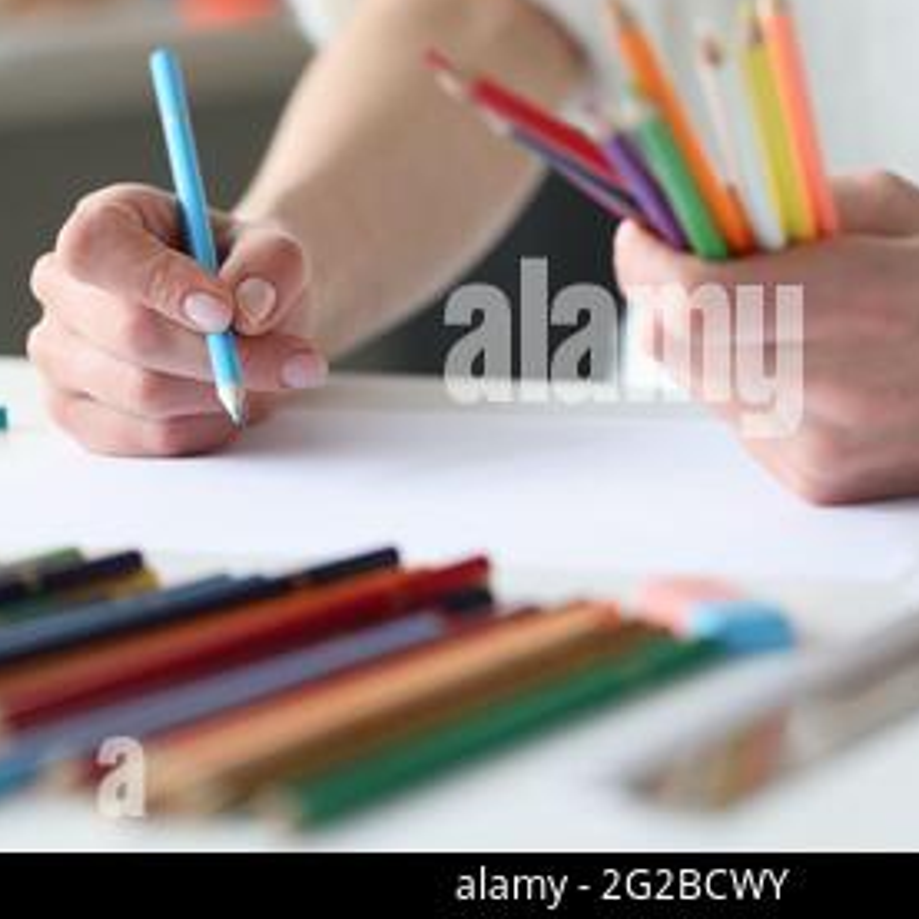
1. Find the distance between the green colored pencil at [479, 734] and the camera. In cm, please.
Close to 114.0 centimeters.
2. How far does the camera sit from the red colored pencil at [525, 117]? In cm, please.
The red colored pencil at [525, 117] sits about 128.8 centimeters away.
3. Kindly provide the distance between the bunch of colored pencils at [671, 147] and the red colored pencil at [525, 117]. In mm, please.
Roughly 49 millimeters.
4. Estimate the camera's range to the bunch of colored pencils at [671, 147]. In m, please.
Depth: 1.289 meters.
